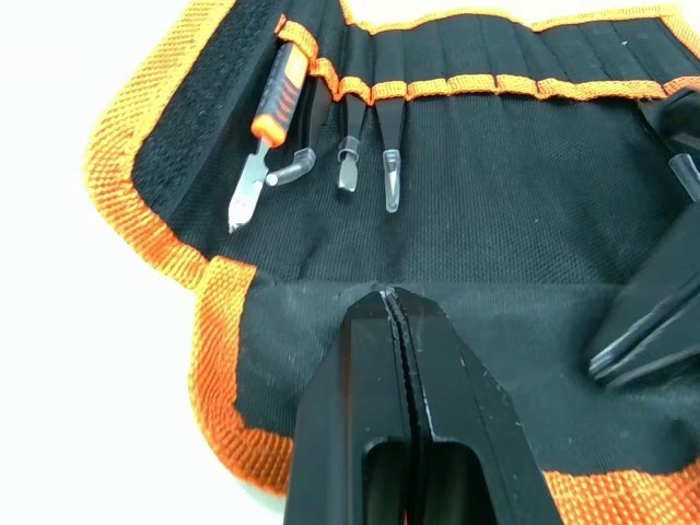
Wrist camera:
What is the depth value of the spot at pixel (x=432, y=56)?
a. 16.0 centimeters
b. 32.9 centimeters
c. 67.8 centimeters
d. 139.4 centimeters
a.
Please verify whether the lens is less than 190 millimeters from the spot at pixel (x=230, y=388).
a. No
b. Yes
b.
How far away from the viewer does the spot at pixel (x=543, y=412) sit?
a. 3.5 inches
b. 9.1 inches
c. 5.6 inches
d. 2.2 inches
a.
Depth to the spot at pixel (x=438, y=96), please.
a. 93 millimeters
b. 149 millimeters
b.
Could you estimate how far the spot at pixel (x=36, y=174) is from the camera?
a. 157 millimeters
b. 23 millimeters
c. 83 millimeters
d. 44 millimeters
a.
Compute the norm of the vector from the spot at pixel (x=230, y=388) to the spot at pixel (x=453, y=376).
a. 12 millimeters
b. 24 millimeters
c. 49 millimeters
c.
